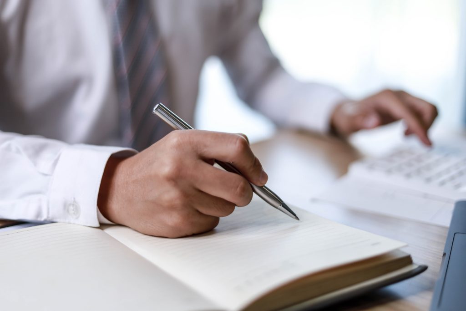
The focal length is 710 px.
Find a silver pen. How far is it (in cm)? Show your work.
Pixel: (225, 166)
Endpoints: (155, 105), (297, 219)
Size in pixels = √((297 - 155)² + (219 - 105)²) = 182 px
True size ≈ 13.0 cm
Depth = focal length · true size / size in pixels = 710 · 13.0 / 182 = 50.7 cm
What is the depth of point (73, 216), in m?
0.516
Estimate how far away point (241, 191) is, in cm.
48.0
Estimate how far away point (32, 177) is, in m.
0.544
